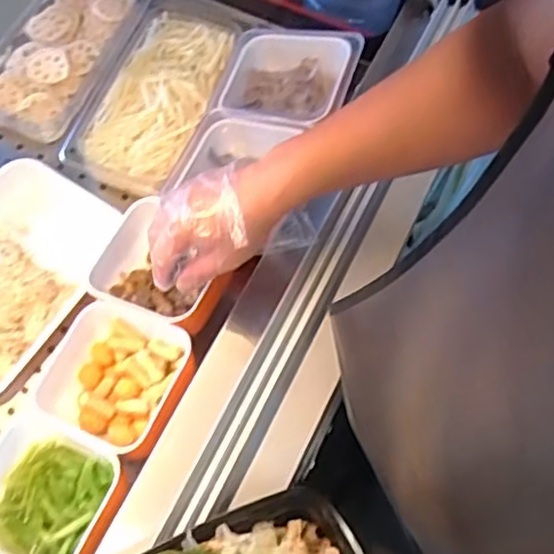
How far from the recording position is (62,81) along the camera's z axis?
37.46 inches

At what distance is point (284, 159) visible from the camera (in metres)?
0.585

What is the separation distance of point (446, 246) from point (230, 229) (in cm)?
23.1

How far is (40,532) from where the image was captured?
0.659 meters

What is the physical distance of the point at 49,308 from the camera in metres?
0.805

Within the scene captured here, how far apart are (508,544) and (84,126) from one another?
74.5 centimetres

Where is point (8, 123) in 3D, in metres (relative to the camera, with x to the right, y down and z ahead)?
(-0.384, -0.217, 0.905)

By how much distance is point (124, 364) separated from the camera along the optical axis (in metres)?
0.739

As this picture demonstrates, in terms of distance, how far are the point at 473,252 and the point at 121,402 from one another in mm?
469

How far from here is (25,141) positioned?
915mm

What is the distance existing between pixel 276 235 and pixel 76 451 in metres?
0.322

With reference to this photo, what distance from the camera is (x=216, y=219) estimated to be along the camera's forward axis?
596 mm

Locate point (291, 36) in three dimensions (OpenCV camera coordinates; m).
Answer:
(0.012, -0.335, 0.964)

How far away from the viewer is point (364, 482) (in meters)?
0.781

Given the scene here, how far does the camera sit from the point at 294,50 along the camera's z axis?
0.958 m

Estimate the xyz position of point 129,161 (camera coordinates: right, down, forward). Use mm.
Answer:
(-204, -154, 884)

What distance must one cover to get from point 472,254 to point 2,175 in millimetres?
684
